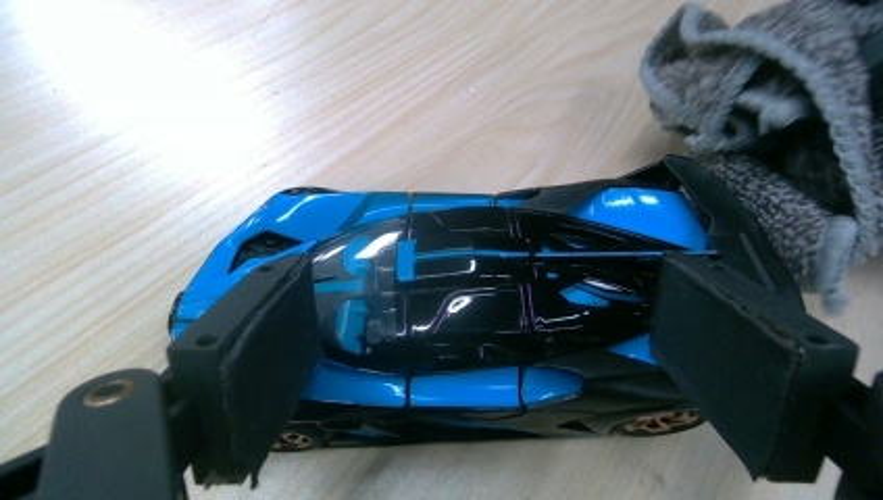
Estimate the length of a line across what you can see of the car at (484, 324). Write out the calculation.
Real size ≈ 6.2 cm
Endpoints: (474, 194), (494, 437)
Size in the image = sqrt((494 - 474)^2 + (437 - 194)^2) = 244 px
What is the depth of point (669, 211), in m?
0.12
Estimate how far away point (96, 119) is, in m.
0.19
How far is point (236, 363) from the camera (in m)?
0.06
